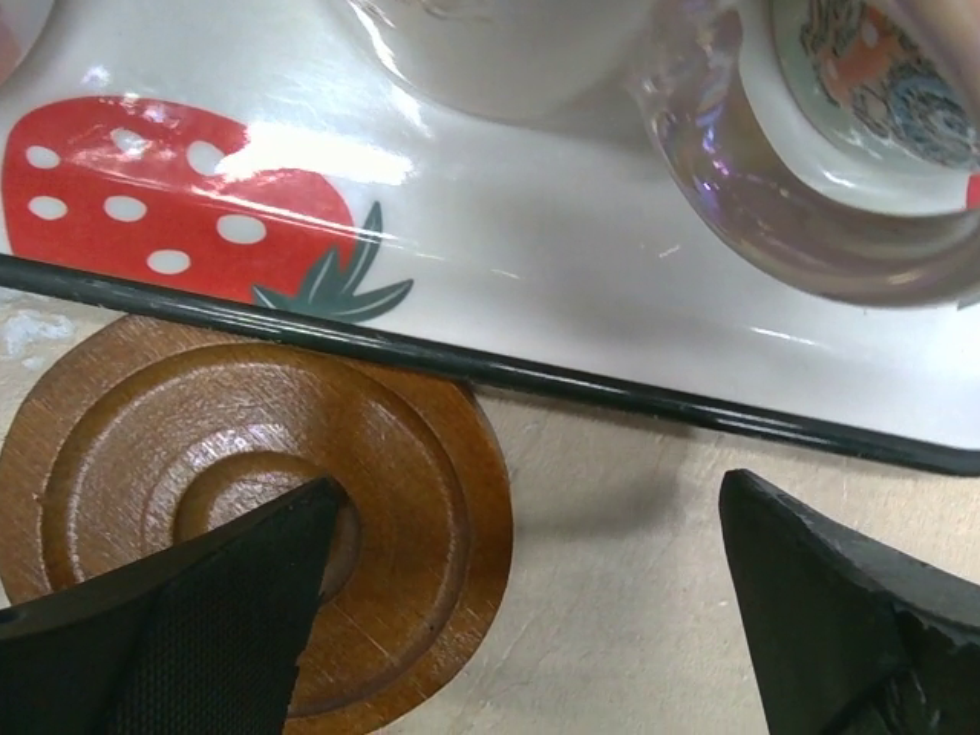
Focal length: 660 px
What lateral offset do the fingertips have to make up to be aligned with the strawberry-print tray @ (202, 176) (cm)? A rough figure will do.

left 7 centimeters

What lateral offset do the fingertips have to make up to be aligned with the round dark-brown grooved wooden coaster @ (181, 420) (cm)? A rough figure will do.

left 8 centimeters

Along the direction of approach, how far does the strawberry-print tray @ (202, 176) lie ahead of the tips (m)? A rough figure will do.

0.04 meters

